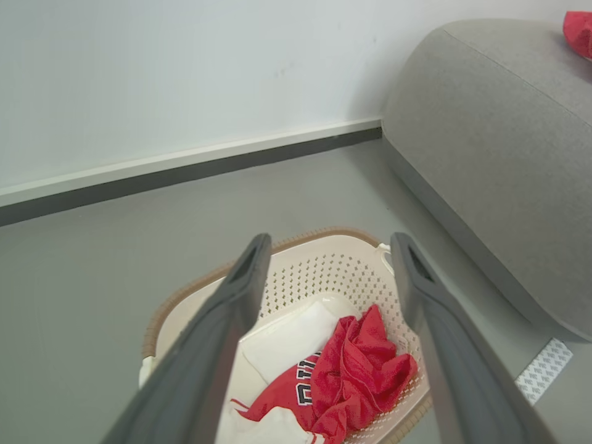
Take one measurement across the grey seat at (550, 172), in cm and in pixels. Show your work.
Real size ≈ 48.6 cm
Edge pixels: (550, 23), (550, 332)
Size in pixels = 332 - 23 = 309 px
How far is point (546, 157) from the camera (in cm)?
37.8
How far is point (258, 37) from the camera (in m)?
0.452
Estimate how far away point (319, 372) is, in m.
0.380
